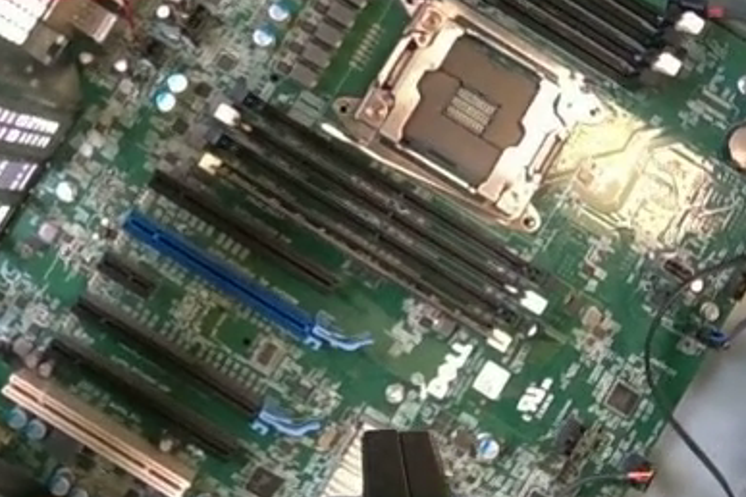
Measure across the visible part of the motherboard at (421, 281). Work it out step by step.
Actual size: about 28.2 cm
Edge pixels: (85, 95), (658, 412)
Size in the image = sqrt((658 - 85)^2 + (412 - 95)^2) = 655 px
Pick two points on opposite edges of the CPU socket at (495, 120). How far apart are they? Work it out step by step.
Actual size: about 8.2 cm
Edge pixels: (385, 63), (556, 152)
Size in the image = sqrt((556 - 385)^2 + (152 - 63)^2) = 193 px
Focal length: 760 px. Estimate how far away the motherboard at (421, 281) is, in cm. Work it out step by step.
Distance = focal length * actual size / size in the image = 760 * 28.2 / 655 = 32.7 cm
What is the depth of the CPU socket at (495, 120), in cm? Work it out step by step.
Distance = focal length * actual size / size in the image = 760 * 8.2 / 193 = 32.3 cm
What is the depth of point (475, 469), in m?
0.321
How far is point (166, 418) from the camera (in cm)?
31.1
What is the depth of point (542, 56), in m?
0.330
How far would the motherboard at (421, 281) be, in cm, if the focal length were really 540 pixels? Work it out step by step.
Distance = focal length * actual size / size in the image = 540 * 28.2 / 655 = 23.2 cm
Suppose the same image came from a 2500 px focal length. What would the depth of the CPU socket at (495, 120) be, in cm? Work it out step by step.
Distance = focal length * actual size / size in the image = 2500 * 8.2 / 193 = 106.2 cm
